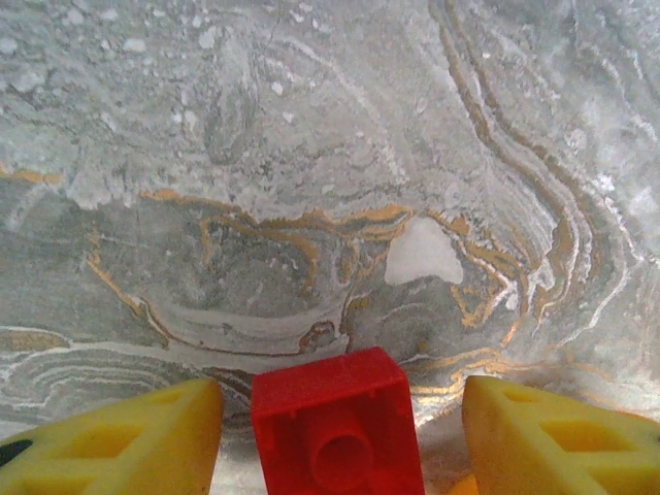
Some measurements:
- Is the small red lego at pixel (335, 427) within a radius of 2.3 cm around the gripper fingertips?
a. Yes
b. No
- a
